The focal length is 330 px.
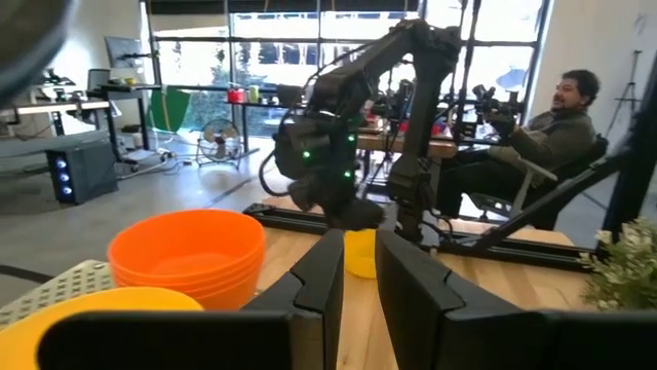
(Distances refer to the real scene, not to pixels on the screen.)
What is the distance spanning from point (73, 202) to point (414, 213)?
3257mm

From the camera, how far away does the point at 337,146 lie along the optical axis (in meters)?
0.50

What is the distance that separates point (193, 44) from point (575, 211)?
15.630ft

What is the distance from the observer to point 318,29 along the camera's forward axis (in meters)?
3.99

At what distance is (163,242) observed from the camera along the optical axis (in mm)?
304

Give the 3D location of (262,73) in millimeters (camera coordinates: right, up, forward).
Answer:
(-886, 1485, 4303)

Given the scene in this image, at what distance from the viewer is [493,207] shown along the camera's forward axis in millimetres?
2139

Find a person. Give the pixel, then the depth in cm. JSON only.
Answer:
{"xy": [534, 134], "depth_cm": 189.8}

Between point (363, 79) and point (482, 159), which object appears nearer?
point (363, 79)

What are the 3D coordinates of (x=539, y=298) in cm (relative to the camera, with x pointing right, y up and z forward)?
(34.1, -18.0, 53.8)

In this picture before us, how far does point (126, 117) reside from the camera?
3.98 m

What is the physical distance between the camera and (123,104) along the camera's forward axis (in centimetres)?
392.9

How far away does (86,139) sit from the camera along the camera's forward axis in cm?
306.5

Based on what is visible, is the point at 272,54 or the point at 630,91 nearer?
the point at 630,91

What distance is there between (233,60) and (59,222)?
2772mm

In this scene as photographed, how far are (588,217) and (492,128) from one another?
1.65m

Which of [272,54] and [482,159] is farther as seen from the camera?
[272,54]

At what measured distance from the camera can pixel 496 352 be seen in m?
0.04
